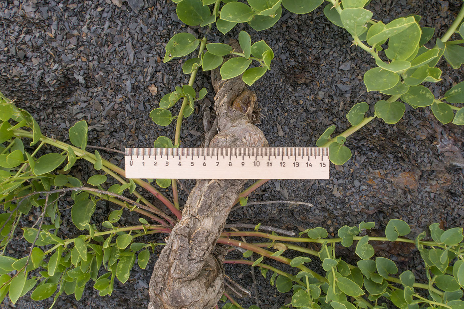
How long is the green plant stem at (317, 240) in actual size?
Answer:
0.209 m.
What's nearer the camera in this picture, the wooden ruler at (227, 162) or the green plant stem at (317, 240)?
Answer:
The wooden ruler is closest.
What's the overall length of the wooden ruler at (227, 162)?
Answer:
I'd guess 0.165 m.
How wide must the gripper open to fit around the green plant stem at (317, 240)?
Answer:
Roughly 0.004 m.
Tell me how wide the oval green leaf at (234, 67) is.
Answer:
It's about 0.013 m across.
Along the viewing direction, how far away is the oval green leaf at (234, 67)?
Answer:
Roughly 0.233 m.
